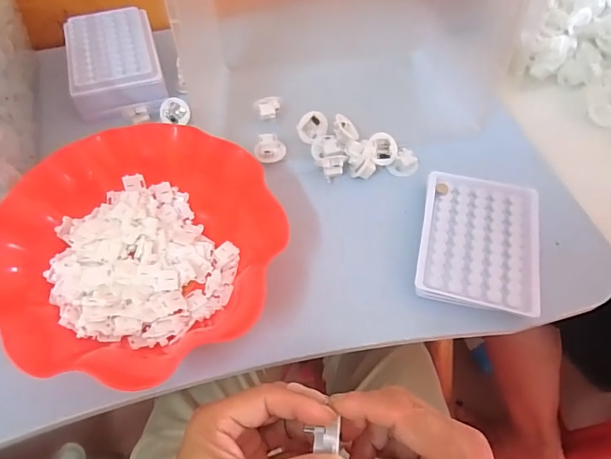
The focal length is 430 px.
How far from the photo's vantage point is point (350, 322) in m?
0.367

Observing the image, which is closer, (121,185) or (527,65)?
(121,185)

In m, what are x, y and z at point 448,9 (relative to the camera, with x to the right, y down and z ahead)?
(0.153, -0.237, 0.471)

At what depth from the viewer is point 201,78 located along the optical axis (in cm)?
46.1

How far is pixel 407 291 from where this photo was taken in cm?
37.7

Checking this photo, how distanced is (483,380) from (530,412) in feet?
0.504

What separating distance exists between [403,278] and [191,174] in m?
0.217

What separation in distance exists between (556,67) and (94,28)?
0.569 m

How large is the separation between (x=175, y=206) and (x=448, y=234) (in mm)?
256

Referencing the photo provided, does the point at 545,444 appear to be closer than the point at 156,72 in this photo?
No

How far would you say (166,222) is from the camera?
39.5cm

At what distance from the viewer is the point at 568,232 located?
0.409 m

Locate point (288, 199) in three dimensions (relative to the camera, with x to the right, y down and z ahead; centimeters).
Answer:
(-1.8, -3.0, 42.0)

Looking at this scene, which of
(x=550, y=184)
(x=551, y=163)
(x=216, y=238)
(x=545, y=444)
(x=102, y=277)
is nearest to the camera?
(x=102, y=277)

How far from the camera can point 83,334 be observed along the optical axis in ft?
1.053

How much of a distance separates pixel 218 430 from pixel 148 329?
0.407 feet

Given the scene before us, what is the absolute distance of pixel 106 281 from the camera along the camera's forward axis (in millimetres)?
349

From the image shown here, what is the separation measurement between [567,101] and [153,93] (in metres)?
0.509

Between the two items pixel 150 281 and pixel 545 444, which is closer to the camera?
pixel 150 281

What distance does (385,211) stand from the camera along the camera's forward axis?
1.393ft

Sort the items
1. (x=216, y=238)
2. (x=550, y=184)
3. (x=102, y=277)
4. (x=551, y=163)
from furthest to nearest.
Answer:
1. (x=551, y=163)
2. (x=550, y=184)
3. (x=216, y=238)
4. (x=102, y=277)

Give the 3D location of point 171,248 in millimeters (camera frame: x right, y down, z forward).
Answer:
(-121, 17, 378)

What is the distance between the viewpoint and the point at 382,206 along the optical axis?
1.403ft
